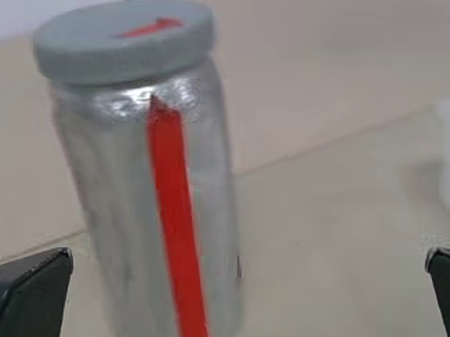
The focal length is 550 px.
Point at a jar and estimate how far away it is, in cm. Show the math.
Position in the image: (152, 234)
Opposite edges: (78, 189), (231, 169)
Size in pixels = √((231 - 78)² + (189 - 169)²) = 154 px
Actual size ≈ 4.9 cm
Depth = focal length × actual size / size in pixels = 550 × 4.9 / 154 = 17.5 cm
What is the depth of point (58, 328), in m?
0.10
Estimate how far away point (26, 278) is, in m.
0.08
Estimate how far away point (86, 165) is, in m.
0.16
